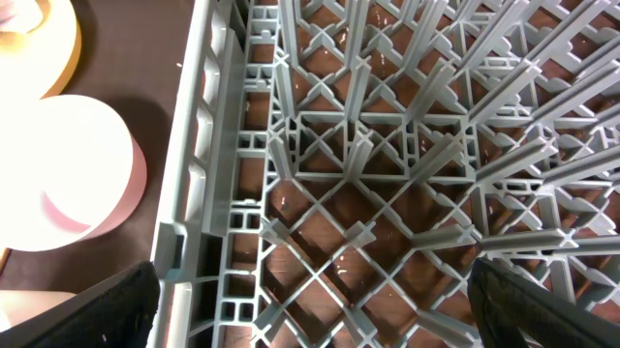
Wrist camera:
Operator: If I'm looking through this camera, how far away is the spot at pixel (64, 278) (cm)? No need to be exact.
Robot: Around 25 cm.
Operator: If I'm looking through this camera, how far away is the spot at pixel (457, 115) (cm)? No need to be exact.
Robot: Around 27 cm.
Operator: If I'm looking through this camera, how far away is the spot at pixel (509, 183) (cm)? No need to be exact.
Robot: Around 25 cm.
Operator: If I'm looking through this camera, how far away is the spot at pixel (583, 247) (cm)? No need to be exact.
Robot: Around 21 cm.
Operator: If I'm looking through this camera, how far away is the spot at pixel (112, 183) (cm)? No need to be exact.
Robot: Around 27 cm.
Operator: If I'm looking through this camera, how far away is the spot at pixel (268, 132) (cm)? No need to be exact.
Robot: Around 27 cm.
